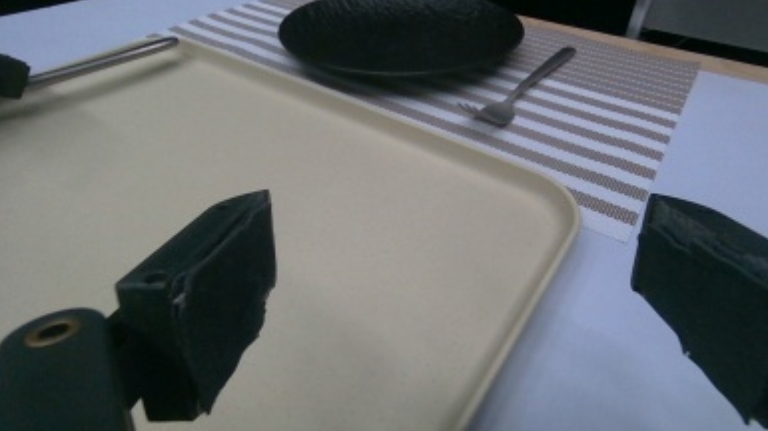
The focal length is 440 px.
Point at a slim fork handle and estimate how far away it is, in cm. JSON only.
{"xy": [565, 54], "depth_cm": 37.1}
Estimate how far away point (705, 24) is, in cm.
142.7
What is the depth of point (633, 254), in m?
0.203
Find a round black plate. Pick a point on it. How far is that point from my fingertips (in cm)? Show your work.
Where the fingertips would meet: pixel (444, 216), depth ≈ 11.2 cm
Round black plate: pixel (380, 30), depth ≈ 39.9 cm
Forward = object depth - fingertip depth = 39.9 - 11.2 = 28.7 cm
Right of the fingertips ≈ -3.7 cm
Down from the fingertips ≈ -15.4 cm
Straight-line distance = √(forward² + right² + down²) = √(28.7² + (-3.7)² + (-15.4)²) = 32.8 cm
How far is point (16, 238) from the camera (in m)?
0.207
